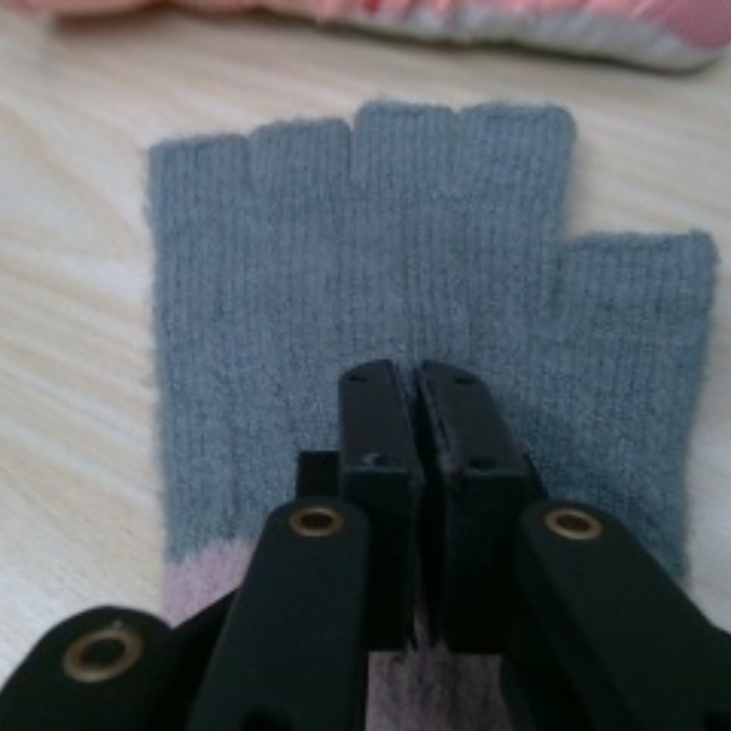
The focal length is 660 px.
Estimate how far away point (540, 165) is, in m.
0.134
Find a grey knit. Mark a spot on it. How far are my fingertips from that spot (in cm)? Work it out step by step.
Where the fingertips would meet: pixel (392, 403), depth ≈ 11.2 cm
Grey knit: pixel (360, 245), depth ≈ 13.3 cm
Forward = object depth - fingertip depth = 13.3 - 11.2 = 2.1 cm
Right of the fingertips ≈ -0.5 cm
Down from the fingertips ≈ -3.1 cm
Straight-line distance = sqrt(forward^2 + right^2 + down^2) = sqrt(2.1^2 + (-0.5)^2 + (-3.1)^2) = 3.8 cm
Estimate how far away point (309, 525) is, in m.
0.071
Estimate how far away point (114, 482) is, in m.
0.132
